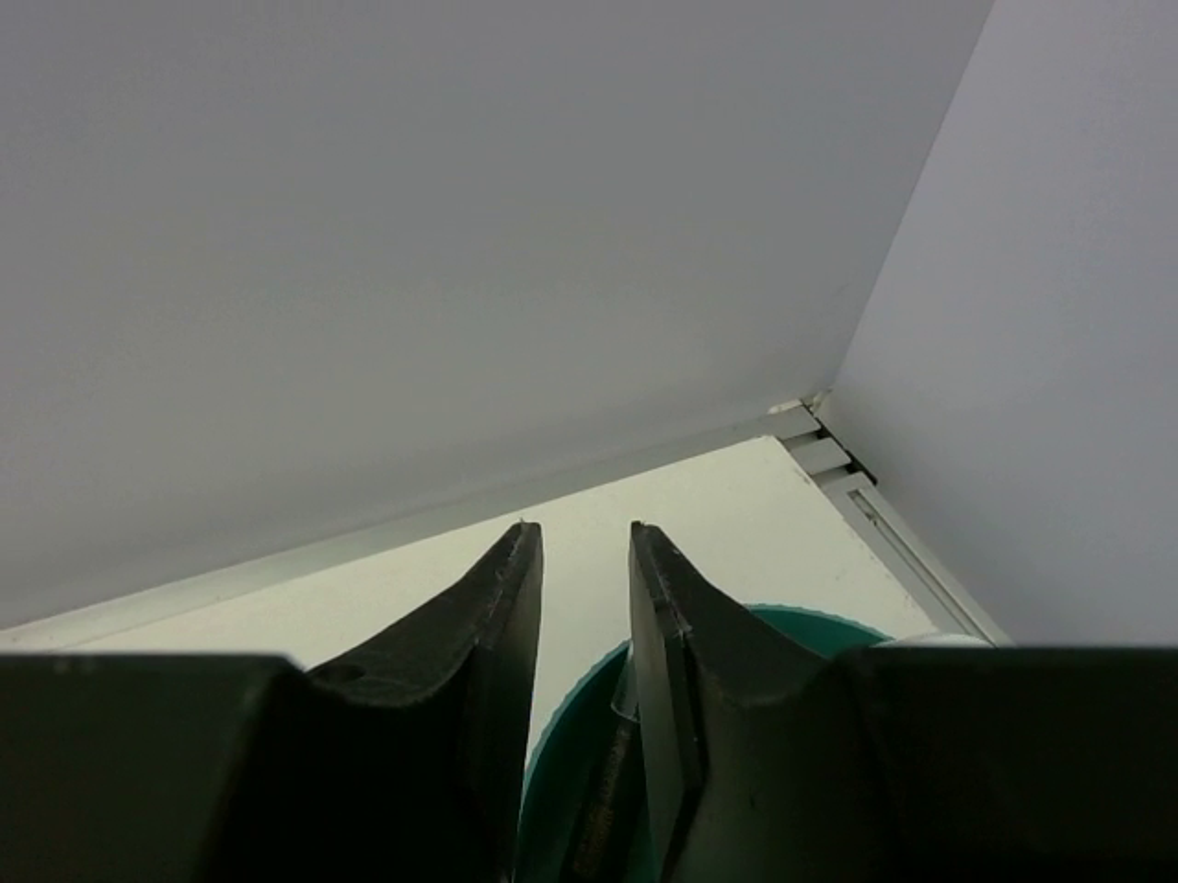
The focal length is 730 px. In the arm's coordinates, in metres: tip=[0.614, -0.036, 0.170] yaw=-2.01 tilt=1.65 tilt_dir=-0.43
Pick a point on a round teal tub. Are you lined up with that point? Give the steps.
Round teal tub: pixel (578, 727)
Going straight down, the gripper lands at: (562, 712)
Offset right in the picture ≈ 0.004 m
Offset up in the picture ≈ 0.000 m
Picture right, in the arm's axes = (cos(yaw), sin(yaw)) = (cos(-2.01), sin(-2.01)) = (-0.425, -0.905)
Picture up, in the arm's axes = (-sin(yaw), cos(yaw)) = (0.905, -0.425)
Move = offset right × picture right + offset up × picture up = 0.004 × (-0.425, -0.905) + 0.000 × (0.905, -0.425) = (-0.002, -0.004) m
Target = tip + move = (0.614, -0.036) + (-0.002, -0.004) = (0.612, -0.040) m
Length of the move = √((-0.002)² + (-0.004)²) = 0.004 m
Lined up (within 0.02 m)? 0.004 < 0.02, so yes
